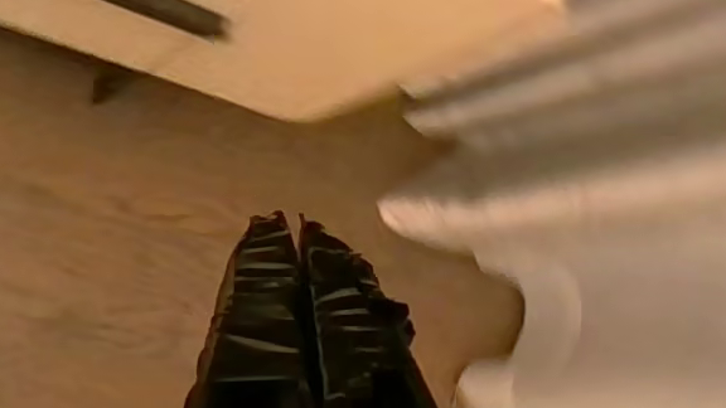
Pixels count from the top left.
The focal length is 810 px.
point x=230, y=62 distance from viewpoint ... 61.9 centimeters.
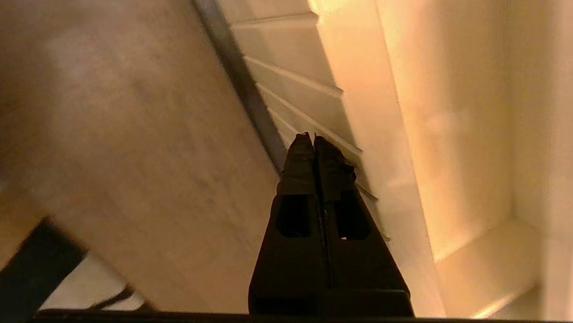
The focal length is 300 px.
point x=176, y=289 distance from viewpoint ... 59.9 centimeters.
